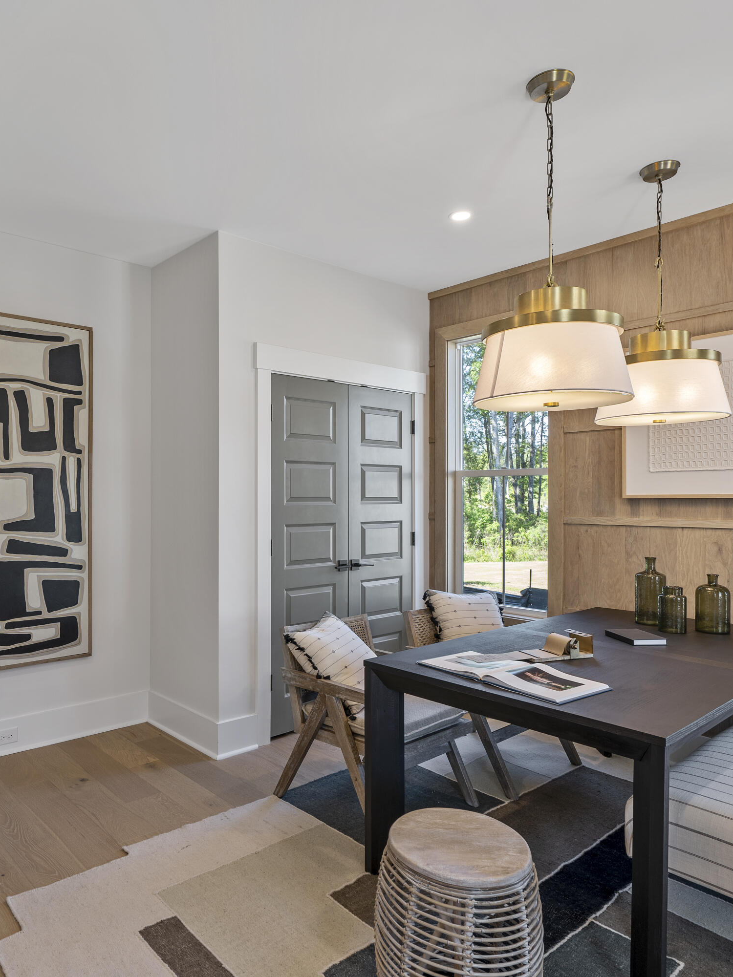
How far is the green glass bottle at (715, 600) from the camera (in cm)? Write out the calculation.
Opposite edges: (713, 573), (712, 633)
Real span ≈ 26.5 cm
Apparent span = √((713 − 712)² + (633 − 573)²) = 60 px
Focal length ≈ 650 px
Depth = focal length × real span ÷ apparent span = 650 × 26.5 ÷ 60 = 287.1 cm
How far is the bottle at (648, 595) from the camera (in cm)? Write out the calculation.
Opposite edges: (652, 556), (646, 625)
Real span ≈ 32.8 cm
Apparent span = √((652 − 646)² + (625 − 556)²) = 69 px
Depth = focal length × real span ÷ apparent span = 650 × 32.8 ÷ 69 = 309.0 cm
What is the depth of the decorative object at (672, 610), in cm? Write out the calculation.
Opposite edges: (673, 585), (673, 633)
Real span ≈ 21.6 cm
Apparent span = 633 − 585 = 48 px
Depth = focal length × real span ÷ apparent span = 650 × 21.6 ÷ 48 = 292.5 cm
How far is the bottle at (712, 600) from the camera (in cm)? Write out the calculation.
Opposite edges: (713, 573), (712, 633)
Real span ≈ 26.5 cm
Apparent span = √((713 − 712)² + (633 − 573)²) = 60 px
Depth = focal length × real span ÷ apparent span = 650 × 26.5 ÷ 60 = 287.1 cm
